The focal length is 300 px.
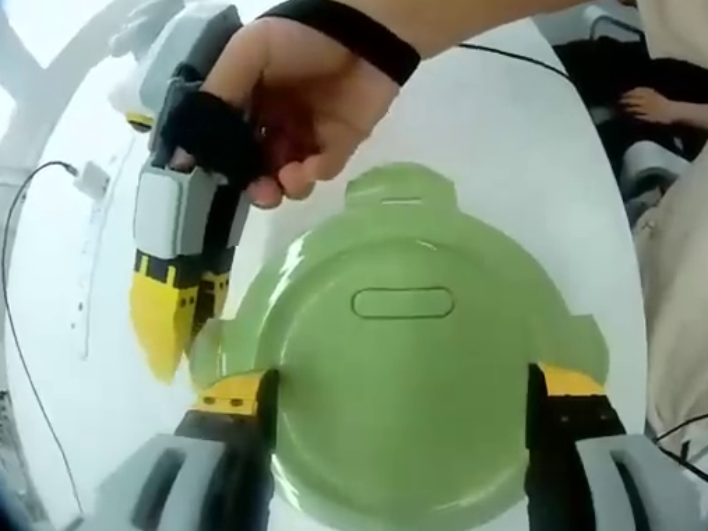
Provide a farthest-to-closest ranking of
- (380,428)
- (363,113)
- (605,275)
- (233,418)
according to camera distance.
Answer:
(605,275) → (363,113) → (380,428) → (233,418)

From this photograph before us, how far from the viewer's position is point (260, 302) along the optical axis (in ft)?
0.40

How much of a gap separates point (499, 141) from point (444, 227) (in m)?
0.16

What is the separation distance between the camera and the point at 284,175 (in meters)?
0.15

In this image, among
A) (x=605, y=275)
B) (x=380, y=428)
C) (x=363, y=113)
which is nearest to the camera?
(x=380, y=428)

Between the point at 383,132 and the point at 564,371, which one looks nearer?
the point at 564,371

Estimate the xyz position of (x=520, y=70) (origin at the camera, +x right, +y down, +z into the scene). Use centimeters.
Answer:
(17.5, -21.6, 23.4)

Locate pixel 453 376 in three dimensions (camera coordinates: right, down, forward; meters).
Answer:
(0.039, 0.046, 0.110)

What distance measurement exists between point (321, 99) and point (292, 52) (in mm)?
30

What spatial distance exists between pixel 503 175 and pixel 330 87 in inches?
6.18

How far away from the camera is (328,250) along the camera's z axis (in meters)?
0.12

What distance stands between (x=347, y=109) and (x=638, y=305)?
0.27 metres

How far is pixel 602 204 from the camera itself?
0.611ft

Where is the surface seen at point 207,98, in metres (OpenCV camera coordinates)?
(-0.059, -0.062, 0.090)

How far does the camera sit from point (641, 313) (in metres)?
0.16

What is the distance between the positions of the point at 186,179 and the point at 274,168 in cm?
6.3

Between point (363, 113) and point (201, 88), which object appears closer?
point (201, 88)

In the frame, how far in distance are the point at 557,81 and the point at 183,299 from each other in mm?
387

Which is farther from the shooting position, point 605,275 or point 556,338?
point 605,275

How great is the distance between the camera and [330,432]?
11.2 centimetres

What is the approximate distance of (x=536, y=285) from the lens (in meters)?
0.11

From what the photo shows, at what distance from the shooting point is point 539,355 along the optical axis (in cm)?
10.2

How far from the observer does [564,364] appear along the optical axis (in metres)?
0.10
